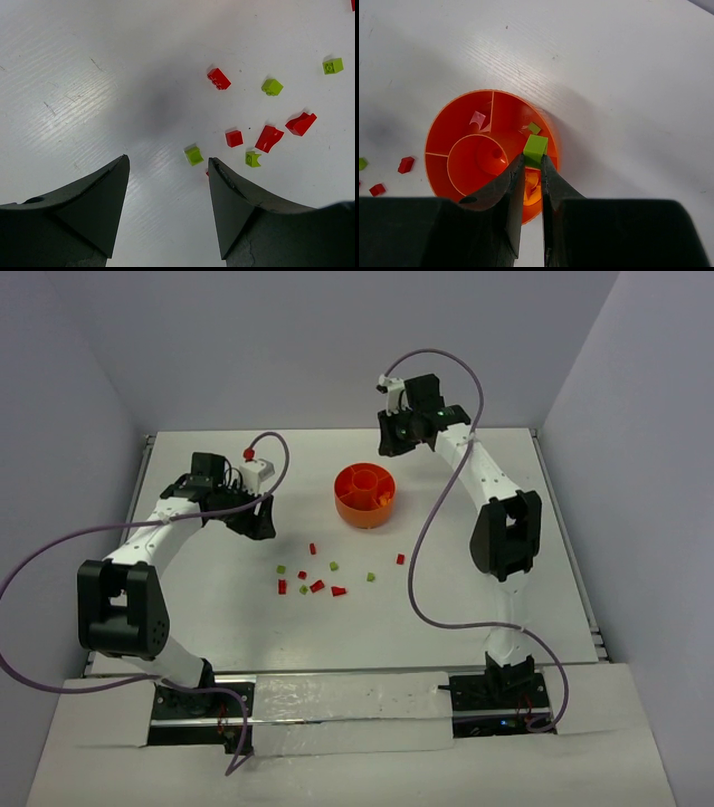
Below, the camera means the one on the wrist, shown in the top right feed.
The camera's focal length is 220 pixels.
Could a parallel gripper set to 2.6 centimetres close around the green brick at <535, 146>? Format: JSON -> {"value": true}
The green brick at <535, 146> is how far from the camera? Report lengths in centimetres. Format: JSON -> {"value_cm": 14.6}
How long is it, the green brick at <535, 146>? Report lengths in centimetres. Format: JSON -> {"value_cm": 2.2}
